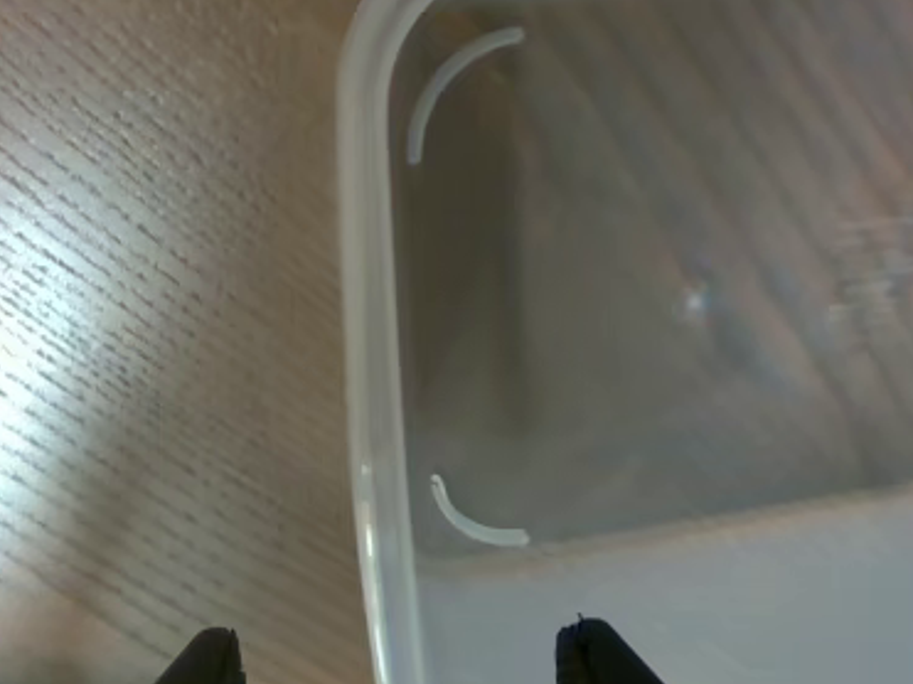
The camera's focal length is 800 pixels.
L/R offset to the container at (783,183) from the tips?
9 cm to the right
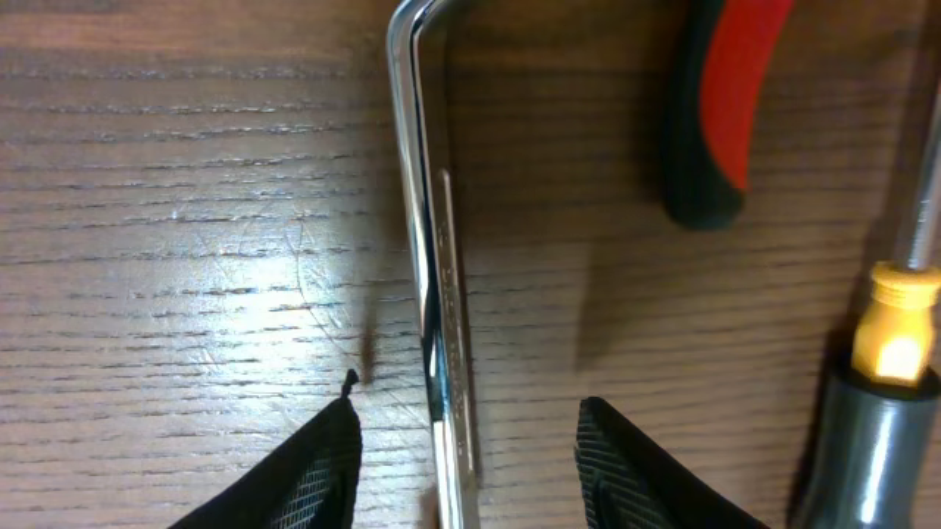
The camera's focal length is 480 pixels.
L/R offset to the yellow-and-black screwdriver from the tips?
9 cm to the right
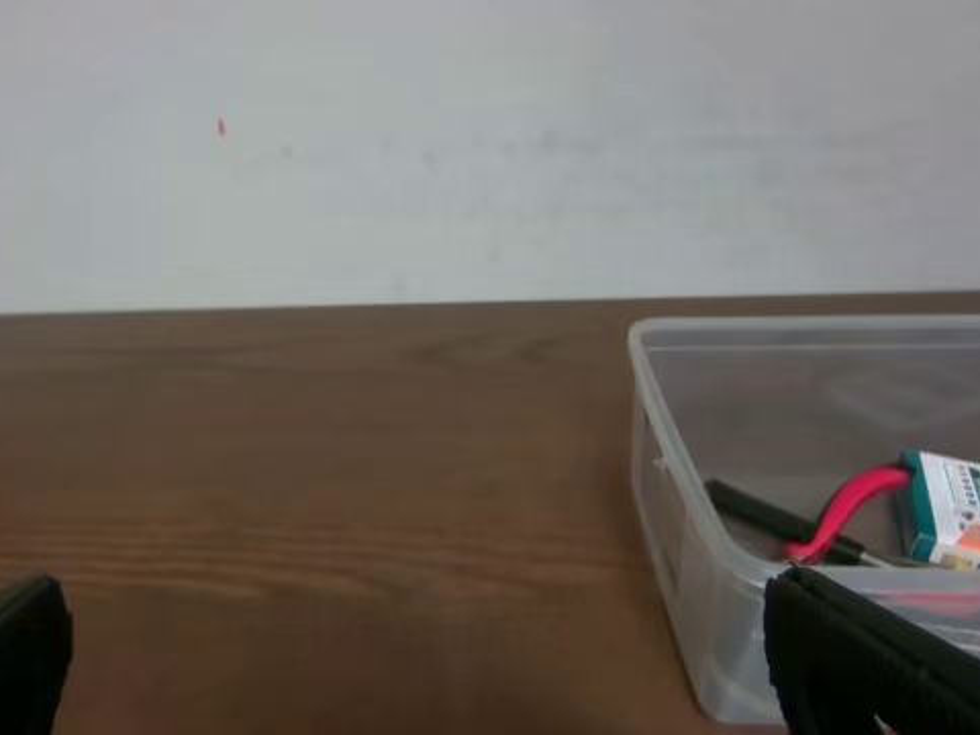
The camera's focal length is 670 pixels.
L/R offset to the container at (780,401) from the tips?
20 cm to the right
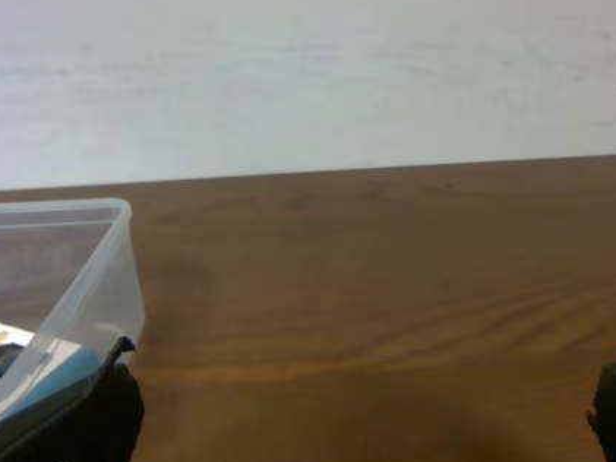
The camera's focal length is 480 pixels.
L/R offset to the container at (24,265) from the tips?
26 cm to the left
